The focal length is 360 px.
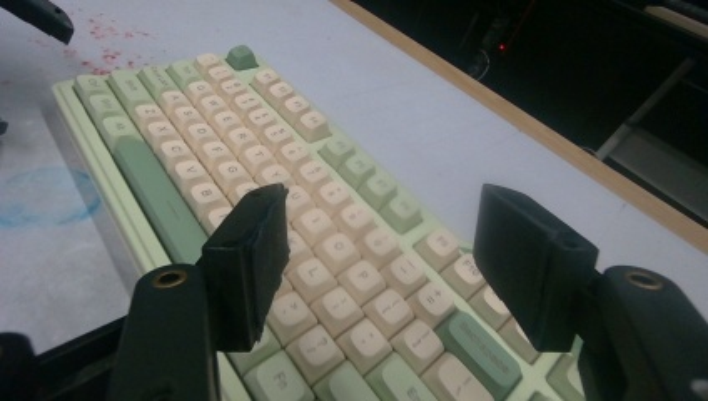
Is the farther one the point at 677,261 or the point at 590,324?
the point at 677,261

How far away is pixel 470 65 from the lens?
172.6 cm

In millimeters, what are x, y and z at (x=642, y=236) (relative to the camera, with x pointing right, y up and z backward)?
(246, -31, -307)

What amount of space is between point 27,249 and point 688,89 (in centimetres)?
163.8

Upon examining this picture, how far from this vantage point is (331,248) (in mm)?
177

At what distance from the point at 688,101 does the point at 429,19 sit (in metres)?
1.05

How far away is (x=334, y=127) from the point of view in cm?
24.5

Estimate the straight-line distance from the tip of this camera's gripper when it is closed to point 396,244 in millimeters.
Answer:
73

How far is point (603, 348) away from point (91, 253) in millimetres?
206

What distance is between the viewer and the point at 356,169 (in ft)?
0.70

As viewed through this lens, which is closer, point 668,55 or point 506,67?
point 668,55

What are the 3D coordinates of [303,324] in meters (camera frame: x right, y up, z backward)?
(-0.021, -0.051, -0.149)

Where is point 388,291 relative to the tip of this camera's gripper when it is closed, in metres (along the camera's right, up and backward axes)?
(0.007, -0.035, -0.054)

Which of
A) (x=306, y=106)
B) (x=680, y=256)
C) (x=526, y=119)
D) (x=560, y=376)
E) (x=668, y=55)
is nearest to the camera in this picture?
(x=560, y=376)

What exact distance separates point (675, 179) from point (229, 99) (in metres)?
1.59

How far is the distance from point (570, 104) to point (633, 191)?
4.103 feet

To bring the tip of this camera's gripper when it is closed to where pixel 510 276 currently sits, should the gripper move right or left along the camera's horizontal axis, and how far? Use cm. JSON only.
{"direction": "right", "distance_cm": 2.9}

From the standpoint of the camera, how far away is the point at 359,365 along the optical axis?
14.4 cm

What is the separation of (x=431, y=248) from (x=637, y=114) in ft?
4.87

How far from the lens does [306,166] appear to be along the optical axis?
0.21 metres

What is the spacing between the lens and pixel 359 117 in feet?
1.06

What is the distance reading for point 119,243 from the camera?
0.18 m

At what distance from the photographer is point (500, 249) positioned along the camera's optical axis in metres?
0.09

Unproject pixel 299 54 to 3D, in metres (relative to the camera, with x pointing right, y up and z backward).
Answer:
(-0.056, 0.153, -0.380)

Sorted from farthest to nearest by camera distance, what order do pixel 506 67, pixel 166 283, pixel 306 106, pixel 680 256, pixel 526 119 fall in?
pixel 506 67
pixel 526 119
pixel 680 256
pixel 306 106
pixel 166 283

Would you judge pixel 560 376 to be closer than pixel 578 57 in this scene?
Yes

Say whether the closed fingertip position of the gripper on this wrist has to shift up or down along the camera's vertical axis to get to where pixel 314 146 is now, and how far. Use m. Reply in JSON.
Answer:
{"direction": "up", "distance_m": 0.041}
